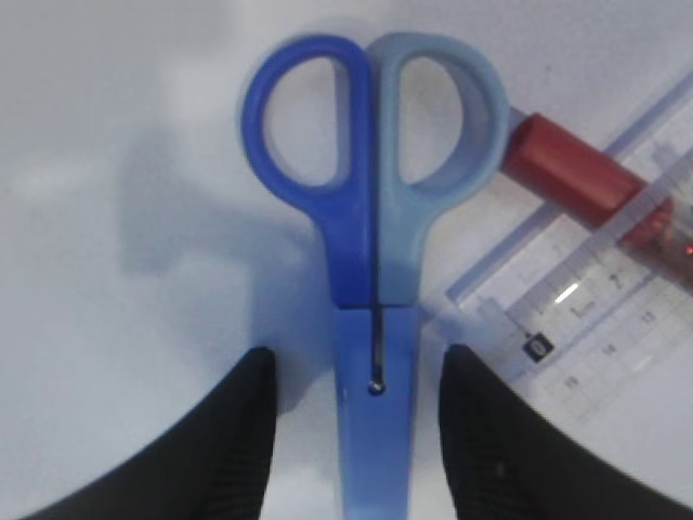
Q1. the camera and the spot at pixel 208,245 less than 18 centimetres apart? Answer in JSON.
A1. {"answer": true}

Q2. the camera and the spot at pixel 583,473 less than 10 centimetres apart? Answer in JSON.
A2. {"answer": true}

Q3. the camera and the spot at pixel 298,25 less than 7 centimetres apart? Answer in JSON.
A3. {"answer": false}

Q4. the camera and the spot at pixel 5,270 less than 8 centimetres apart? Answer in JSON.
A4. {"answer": false}

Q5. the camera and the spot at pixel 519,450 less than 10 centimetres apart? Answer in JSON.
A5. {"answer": true}

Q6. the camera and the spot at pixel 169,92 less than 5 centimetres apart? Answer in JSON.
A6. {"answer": false}

